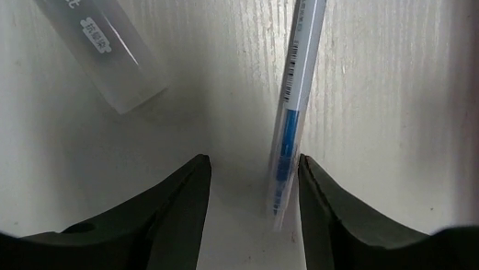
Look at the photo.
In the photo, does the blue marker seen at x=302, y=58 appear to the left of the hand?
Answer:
no
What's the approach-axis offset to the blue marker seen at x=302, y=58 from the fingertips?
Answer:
The blue marker seen at x=302, y=58 is 31 mm ahead.
